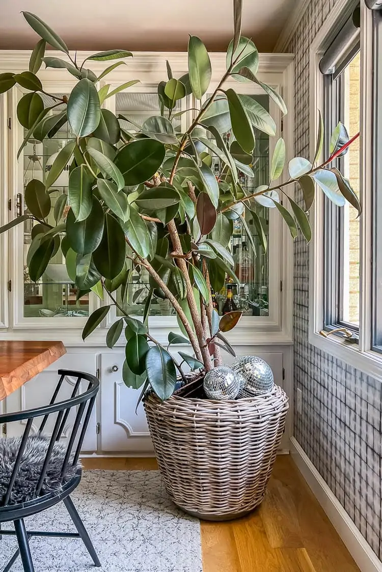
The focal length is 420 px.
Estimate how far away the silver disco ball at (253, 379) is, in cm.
175.1
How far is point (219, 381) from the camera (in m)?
1.65
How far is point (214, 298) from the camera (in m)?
2.46
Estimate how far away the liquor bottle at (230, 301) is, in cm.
243.8
